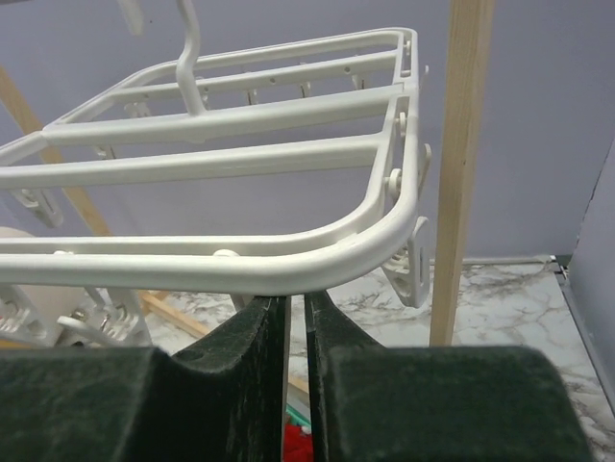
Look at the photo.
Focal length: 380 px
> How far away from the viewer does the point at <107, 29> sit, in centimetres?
Looks like 53.6 centimetres.
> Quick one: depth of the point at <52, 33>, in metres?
It's roughly 0.556 metres from the lens.
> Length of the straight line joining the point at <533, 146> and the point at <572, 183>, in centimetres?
Looks like 10.2 centimetres.
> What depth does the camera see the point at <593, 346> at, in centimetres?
It's 57.2 centimetres away.
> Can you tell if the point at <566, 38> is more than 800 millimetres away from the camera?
Nope.
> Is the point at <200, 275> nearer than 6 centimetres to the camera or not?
Nope.
